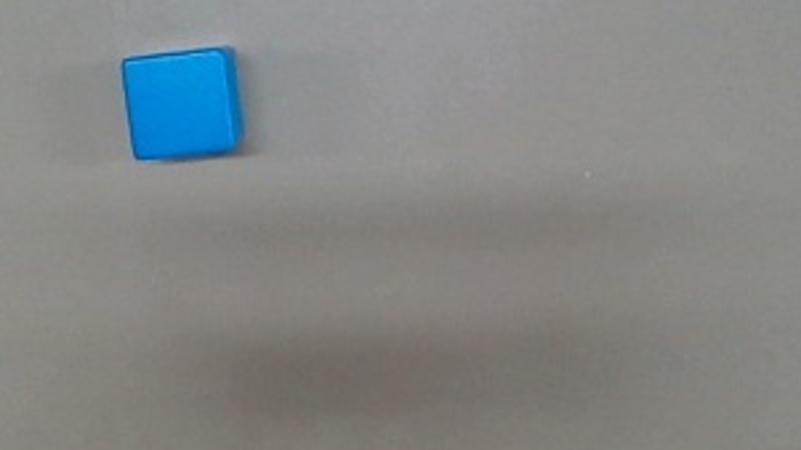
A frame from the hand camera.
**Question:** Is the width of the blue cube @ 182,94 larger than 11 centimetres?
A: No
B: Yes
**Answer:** A

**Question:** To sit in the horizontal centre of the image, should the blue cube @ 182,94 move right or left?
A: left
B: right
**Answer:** B

